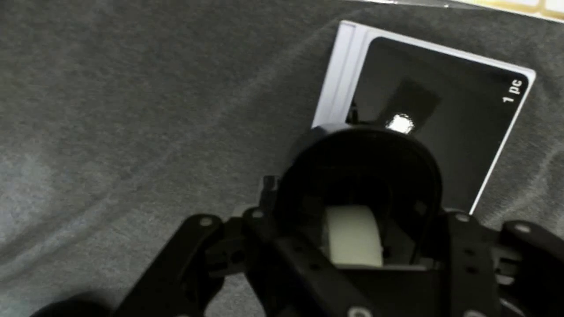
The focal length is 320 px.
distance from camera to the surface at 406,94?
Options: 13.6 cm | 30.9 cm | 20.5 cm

20.5 cm

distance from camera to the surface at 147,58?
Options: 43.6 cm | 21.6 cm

21.6 cm

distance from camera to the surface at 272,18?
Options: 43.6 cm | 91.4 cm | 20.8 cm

20.8 cm

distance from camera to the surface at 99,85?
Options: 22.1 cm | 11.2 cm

22.1 cm

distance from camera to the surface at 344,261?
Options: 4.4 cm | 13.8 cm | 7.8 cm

13.8 cm

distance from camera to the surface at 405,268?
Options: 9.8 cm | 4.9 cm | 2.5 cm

9.8 cm

